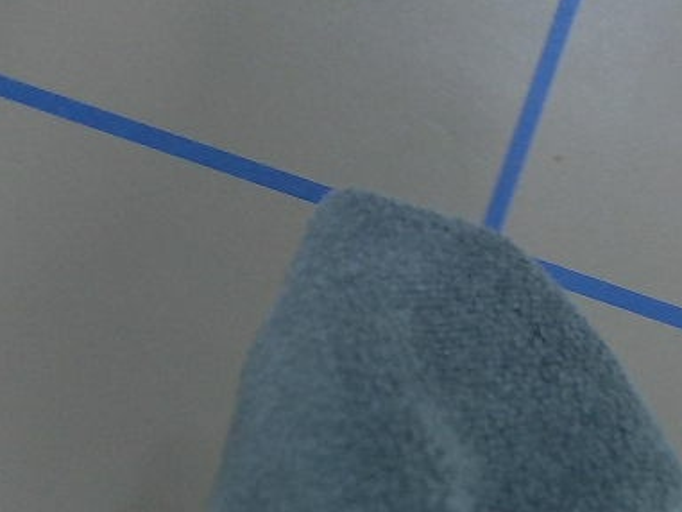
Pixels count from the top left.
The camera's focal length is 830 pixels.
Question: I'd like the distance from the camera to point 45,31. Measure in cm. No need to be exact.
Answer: roughly 41 centimeters

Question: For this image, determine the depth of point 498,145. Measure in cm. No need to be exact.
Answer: roughly 41 centimeters

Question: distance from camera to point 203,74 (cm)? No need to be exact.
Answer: roughly 41 centimeters

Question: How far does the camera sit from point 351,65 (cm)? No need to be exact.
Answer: roughly 41 centimeters

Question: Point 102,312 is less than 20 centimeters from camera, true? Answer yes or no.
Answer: no

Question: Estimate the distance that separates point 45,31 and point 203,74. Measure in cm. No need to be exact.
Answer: roughly 8 centimeters

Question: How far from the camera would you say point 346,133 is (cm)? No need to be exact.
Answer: roughly 41 centimeters

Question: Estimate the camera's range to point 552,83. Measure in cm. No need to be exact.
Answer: roughly 41 centimeters

